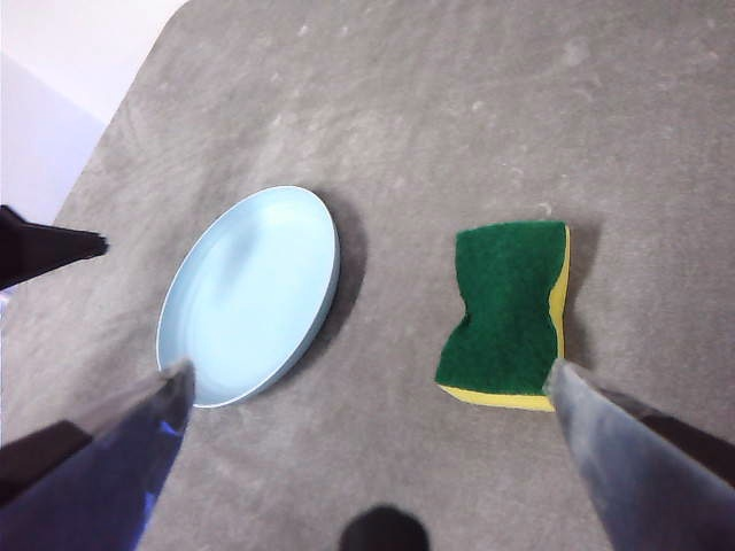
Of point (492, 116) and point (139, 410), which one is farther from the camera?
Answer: Point (492, 116).
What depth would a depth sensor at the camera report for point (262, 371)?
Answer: Estimated at 0.407 m.
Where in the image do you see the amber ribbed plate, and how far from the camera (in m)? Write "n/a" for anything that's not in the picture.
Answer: n/a
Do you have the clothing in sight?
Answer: No.
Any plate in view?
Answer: Yes.
